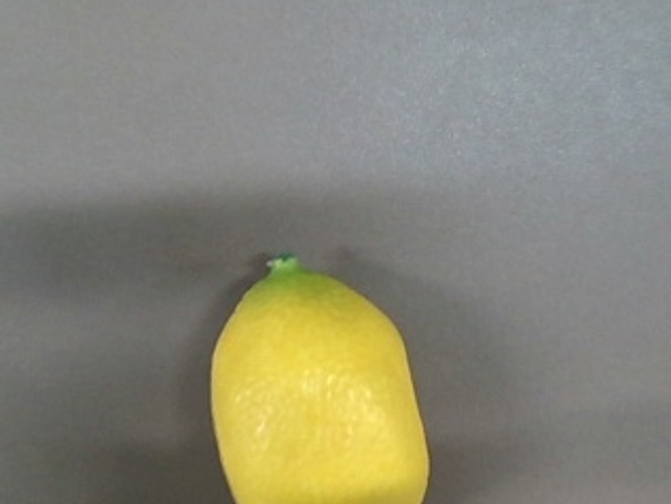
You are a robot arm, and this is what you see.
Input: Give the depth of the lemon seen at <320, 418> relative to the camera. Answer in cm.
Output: 21 cm
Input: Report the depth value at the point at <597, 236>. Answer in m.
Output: 0.26 m
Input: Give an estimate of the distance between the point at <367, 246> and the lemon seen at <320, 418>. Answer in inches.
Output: 3 in
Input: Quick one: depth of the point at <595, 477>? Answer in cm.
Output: 27 cm
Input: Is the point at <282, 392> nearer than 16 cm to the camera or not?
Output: Nope
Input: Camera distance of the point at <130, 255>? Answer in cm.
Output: 27 cm
